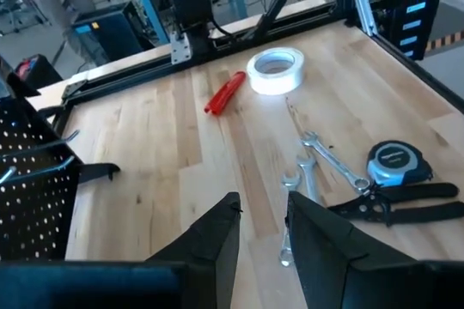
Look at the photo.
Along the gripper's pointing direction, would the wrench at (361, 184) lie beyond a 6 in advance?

Yes

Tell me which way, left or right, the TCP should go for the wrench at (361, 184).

right

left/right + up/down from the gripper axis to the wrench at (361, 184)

5.9 in right / 4.2 in down

